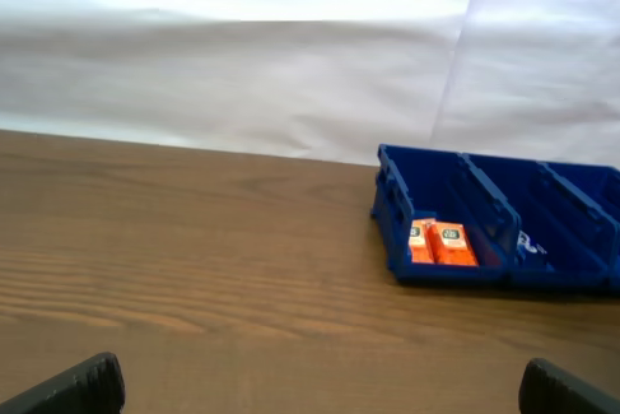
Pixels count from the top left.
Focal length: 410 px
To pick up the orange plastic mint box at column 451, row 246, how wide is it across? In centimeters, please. 3.8 centimeters or so.
